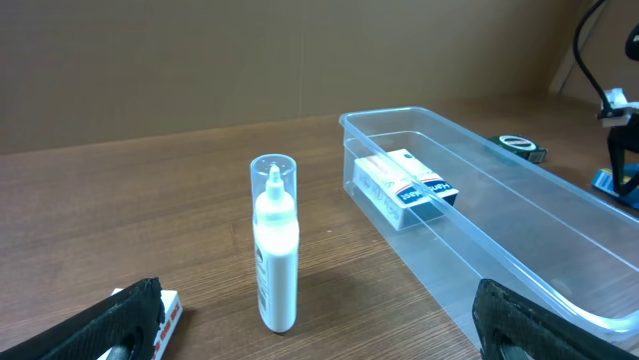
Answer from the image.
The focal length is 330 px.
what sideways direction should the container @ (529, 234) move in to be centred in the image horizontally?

left

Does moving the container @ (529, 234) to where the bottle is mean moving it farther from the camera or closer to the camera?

closer

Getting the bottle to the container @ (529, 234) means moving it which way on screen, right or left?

right

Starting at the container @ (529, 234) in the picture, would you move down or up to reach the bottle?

up

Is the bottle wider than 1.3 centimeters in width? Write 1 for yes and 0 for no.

1

